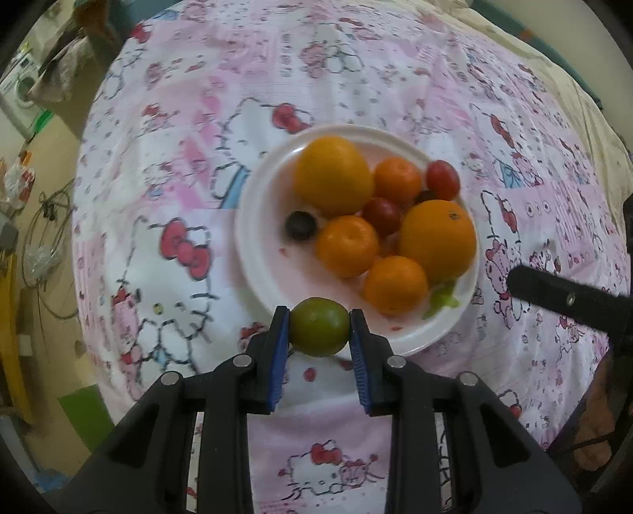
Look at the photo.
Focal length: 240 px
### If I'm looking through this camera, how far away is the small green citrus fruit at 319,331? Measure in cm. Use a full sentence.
Measured from the camera, the small green citrus fruit at 319,331 is 10.9 cm away.

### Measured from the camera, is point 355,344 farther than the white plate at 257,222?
No

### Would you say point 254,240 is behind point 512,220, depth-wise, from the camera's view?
No

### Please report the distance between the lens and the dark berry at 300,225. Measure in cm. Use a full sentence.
The estimated depth of the dark berry at 300,225 from the camera is 17.6 cm.

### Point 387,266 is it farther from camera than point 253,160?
No

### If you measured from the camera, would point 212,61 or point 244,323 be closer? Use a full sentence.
For point 212,61 versus point 244,323, closer to the camera is point 244,323.

